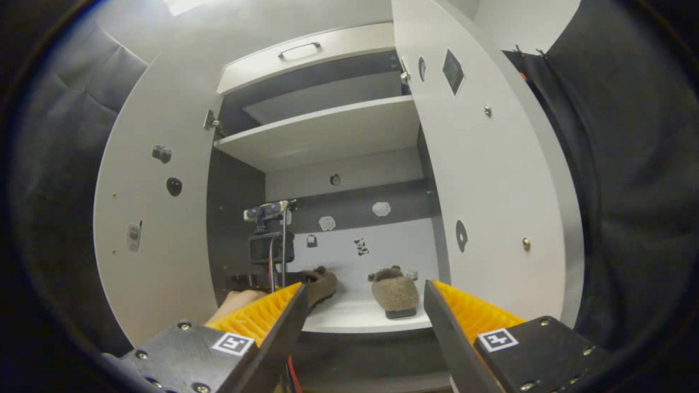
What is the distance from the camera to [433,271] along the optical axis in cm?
54.4

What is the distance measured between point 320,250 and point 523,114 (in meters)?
0.61

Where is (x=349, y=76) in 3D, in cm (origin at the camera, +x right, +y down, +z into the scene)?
(-0.5, -34.8, 51.2)

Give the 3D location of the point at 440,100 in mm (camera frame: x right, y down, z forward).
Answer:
(101, -121, 220)

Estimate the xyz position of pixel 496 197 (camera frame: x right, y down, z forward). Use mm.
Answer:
(103, 1, 137)

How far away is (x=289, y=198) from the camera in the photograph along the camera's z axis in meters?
0.67

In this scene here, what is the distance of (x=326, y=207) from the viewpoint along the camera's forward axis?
645 millimetres

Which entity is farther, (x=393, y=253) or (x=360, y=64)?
(x=393, y=253)

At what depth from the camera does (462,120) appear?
17.5 centimetres

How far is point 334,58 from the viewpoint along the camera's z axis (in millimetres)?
438

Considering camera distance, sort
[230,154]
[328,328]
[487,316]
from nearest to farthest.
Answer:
1. [487,316]
2. [328,328]
3. [230,154]

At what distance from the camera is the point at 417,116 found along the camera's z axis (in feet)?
1.49

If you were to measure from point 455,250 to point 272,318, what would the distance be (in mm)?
240

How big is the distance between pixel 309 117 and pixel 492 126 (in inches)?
15.39

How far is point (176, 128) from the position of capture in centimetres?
34.7

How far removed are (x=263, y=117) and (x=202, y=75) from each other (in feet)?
0.90

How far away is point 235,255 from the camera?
497 mm

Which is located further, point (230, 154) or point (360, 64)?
point (230, 154)

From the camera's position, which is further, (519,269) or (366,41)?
(366,41)

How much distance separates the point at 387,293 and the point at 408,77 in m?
0.44

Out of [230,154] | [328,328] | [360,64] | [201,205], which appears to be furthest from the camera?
[230,154]

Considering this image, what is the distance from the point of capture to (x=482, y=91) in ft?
0.40

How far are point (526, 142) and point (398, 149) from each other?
1.827 ft
